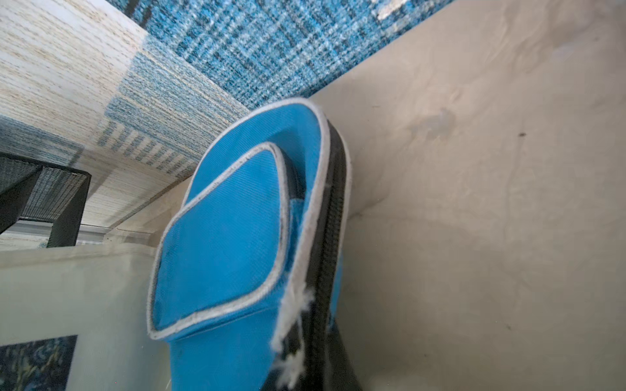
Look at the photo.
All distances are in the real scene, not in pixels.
point-to-point distance point (x=448, y=29)–point (x=206, y=312) ... 8 in
camera-to-point (x=313, y=60) distance ... 7 in
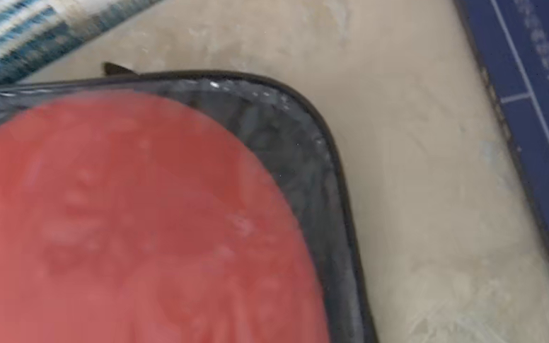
point-to-point distance point (x=291, y=49)–point (x=93, y=121) ... 4 in
camera-to-point (x=93, y=121) distance ... 7 in
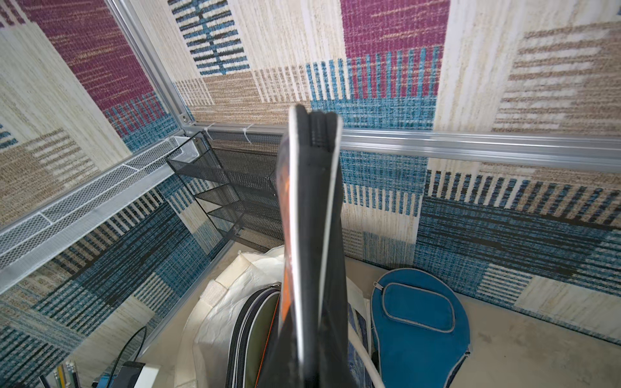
point-to-point distance point (x=283, y=309)–point (x=143, y=158) ... 24 in
camera-to-point (x=283, y=309) distance ... 4 in
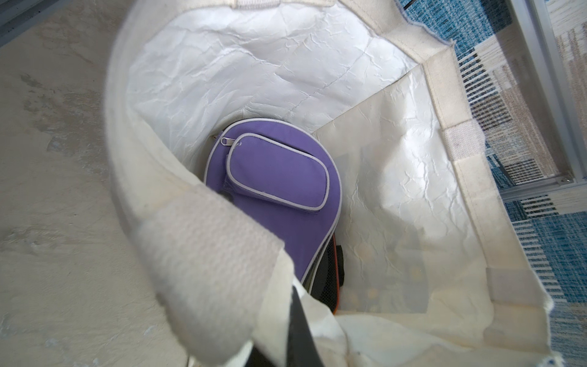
point-to-point distance point (x=46, y=58)–point (x=323, y=114) ... 14 in
camera-to-point (x=46, y=58) distance ... 10 in
